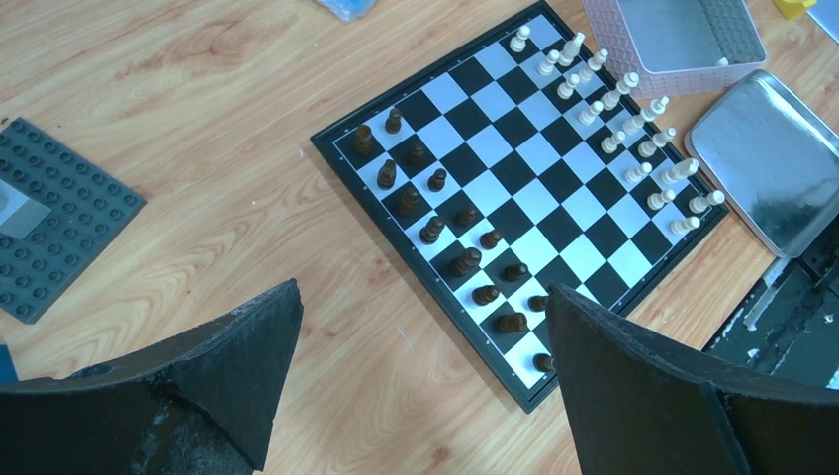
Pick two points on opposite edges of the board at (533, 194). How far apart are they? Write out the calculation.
Actual size ~ 31.3 cm
Opposite edges: (430, 66), (627, 312)
Apparent size = sqrt((627 - 430)**2 + (312 - 66)**2) = 315 px
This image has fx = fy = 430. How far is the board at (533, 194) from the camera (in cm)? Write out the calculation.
Distance from the camera = focal length * actual size / apparent size = 430 * 31.3 / 315 = 42.7 cm
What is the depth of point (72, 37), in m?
0.401
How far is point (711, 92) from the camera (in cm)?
52.7
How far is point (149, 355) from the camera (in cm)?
8.4
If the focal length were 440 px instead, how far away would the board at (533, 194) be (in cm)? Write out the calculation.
Distance from the camera = focal length * actual size / apparent size = 440 * 31.3 / 315 = 43.7 cm
